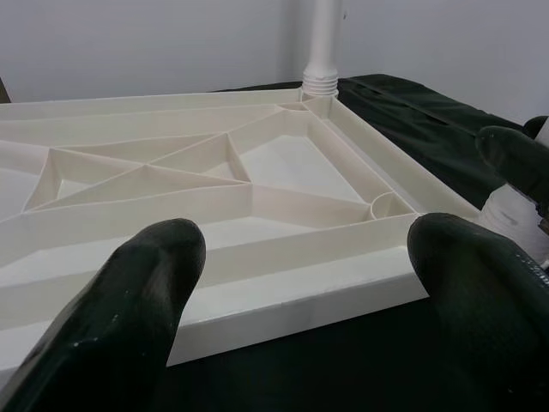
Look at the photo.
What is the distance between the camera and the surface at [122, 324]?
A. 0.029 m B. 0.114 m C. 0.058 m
C
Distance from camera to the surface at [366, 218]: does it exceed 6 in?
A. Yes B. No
A
